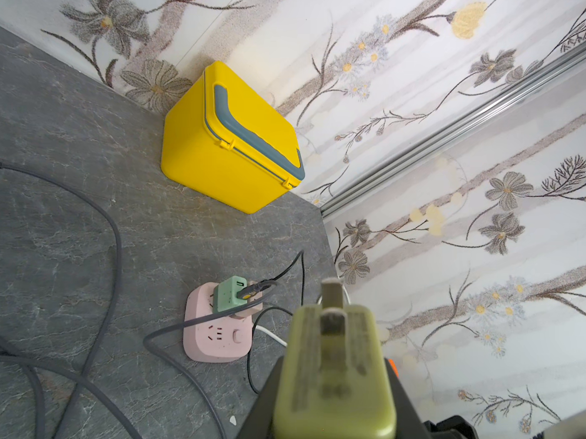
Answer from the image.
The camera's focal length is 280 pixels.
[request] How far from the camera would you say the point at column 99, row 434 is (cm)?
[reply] ~30.3 cm
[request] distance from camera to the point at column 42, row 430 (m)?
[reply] ~0.276 m
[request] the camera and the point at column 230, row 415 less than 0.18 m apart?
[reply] no
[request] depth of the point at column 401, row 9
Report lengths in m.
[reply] ~0.507 m
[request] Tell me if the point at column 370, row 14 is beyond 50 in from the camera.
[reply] no
